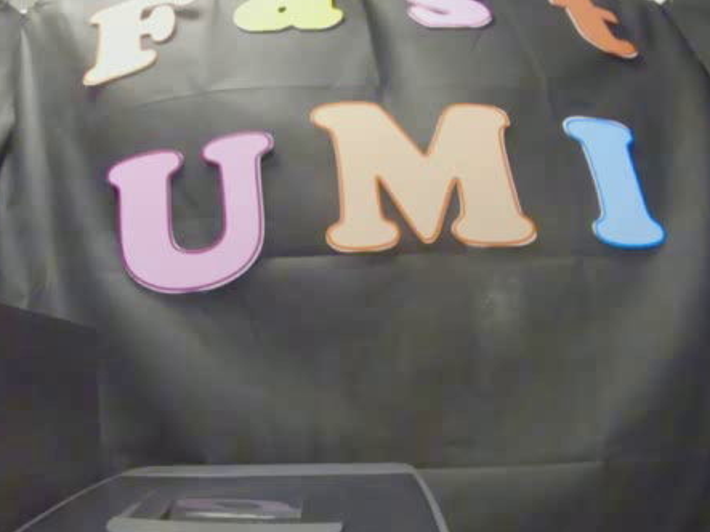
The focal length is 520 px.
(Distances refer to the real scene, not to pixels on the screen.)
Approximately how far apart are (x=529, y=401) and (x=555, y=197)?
38.2 cm

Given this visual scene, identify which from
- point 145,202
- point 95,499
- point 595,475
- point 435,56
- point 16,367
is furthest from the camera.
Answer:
point 435,56

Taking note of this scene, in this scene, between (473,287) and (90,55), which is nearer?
(473,287)

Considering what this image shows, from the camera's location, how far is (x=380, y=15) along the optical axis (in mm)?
968

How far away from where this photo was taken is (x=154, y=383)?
77.3cm

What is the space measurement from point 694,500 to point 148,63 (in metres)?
1.375

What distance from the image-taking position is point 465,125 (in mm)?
849

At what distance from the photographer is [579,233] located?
32.36 inches

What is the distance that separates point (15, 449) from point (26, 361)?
98 millimetres

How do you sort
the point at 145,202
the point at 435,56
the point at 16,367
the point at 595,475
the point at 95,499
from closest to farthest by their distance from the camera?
1. the point at 16,367
2. the point at 95,499
3. the point at 595,475
4. the point at 145,202
5. the point at 435,56

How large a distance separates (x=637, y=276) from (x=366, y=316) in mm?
469

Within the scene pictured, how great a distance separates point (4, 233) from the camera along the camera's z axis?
819mm

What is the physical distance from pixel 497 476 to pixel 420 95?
0.730 metres

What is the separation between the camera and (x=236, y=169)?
0.829 m

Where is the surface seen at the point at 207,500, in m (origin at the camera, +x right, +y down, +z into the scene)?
(-0.144, 0.263, 0.453)

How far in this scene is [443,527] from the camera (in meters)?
0.379

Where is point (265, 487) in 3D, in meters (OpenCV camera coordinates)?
(-0.091, 0.263, 0.494)

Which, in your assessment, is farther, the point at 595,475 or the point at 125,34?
the point at 125,34

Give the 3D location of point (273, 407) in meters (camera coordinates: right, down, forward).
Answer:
(-0.121, 0.242, 0.751)

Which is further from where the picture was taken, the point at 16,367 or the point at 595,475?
the point at 595,475

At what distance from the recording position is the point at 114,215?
85.4cm

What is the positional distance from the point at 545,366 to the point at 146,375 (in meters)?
0.633

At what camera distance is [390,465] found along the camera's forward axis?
1.896 ft
